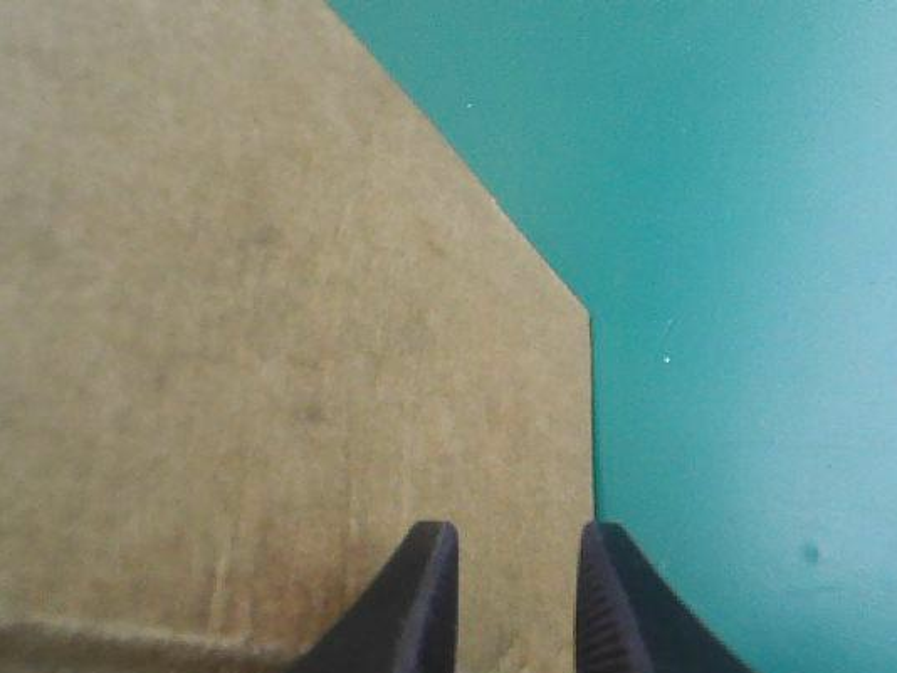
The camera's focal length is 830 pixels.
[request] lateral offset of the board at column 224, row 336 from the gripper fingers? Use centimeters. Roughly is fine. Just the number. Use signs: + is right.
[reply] -4
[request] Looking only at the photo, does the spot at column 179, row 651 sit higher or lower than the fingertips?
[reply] lower
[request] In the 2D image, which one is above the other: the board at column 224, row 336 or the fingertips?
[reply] the board at column 224, row 336
